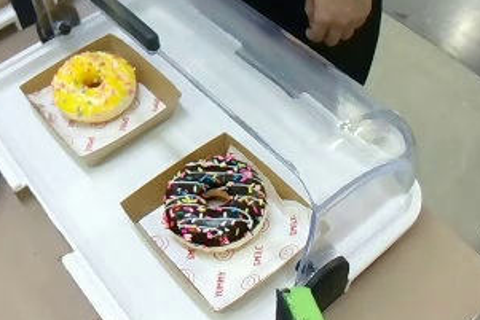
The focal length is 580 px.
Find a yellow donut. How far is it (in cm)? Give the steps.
Position in the image: (94, 85)
Endpoints: (53, 88), (136, 88)
Apparent size = 136 − 53 = 83 px
Actual size ≈ 9.2 cm
Depth = focal length × actual size ÷ apparent size = 580 × 9.2 ÷ 83 = 64.3 cm
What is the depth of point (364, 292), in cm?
47.1
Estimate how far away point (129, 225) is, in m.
0.54
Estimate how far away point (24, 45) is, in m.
0.74
